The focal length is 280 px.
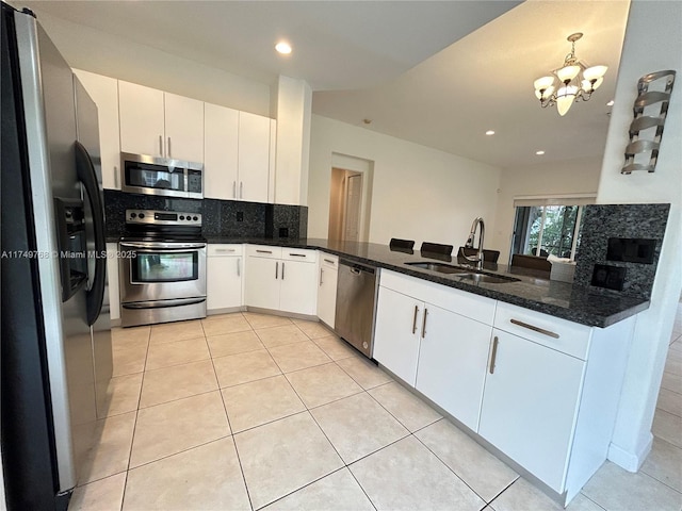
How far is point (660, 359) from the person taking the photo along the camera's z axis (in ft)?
4.44

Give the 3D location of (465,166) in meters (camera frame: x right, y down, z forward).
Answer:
(3.06, -2.20, 6.91)

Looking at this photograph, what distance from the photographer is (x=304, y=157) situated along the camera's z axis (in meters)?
3.41

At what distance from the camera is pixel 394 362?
1995 millimetres

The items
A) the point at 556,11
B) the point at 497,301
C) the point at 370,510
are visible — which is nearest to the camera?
the point at 370,510

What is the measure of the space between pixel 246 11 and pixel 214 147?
1312mm

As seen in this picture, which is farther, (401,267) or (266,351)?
(266,351)

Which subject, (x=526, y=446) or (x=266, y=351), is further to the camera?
(x=266, y=351)

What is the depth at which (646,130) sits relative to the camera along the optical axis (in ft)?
4.33

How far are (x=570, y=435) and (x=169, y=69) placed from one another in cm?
435

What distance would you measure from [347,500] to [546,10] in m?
3.41

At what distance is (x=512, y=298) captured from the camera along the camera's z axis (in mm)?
1272

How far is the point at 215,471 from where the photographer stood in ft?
4.09

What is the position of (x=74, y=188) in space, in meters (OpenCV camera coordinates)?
(-1.05, -0.26, 1.10)

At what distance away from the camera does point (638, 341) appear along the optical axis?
135 cm

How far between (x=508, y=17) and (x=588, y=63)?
134cm

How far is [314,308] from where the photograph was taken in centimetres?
302

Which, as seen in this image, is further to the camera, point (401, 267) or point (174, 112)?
point (174, 112)

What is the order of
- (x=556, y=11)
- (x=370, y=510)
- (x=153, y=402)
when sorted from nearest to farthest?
(x=370, y=510) → (x=153, y=402) → (x=556, y=11)

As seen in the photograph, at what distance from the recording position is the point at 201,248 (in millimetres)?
2777

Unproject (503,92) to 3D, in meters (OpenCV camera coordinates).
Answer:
(2.00, -2.01, 3.44)

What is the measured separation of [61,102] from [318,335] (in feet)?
7.62

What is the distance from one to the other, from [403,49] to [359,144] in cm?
277
